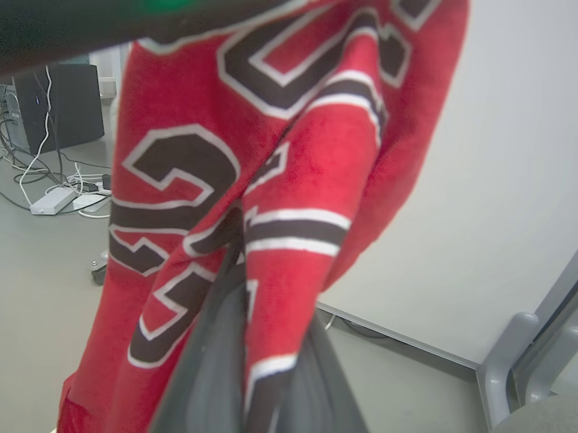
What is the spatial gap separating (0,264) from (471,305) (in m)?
1.208

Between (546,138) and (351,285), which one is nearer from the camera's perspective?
(546,138)

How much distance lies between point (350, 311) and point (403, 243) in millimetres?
224

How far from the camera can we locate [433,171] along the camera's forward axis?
53.8cm

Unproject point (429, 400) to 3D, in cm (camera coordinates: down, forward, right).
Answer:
(39.5, 64.6, 30.1)

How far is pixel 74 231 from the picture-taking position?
953 mm

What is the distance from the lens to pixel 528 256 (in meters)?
0.537

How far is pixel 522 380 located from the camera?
61.7cm

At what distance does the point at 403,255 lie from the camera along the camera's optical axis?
24.37 inches

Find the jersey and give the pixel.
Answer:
(168, 102)

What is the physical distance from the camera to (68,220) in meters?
1.005

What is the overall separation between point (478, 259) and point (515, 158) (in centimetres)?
19.1

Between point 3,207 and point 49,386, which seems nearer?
point 49,386

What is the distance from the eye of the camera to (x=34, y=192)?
1138mm

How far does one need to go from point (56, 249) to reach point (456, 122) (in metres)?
1.105

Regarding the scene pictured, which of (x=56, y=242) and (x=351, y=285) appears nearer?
(x=351, y=285)

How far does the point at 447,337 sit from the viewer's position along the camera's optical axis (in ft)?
2.149

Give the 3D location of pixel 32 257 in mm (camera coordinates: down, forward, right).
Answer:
(124, 812, -776)
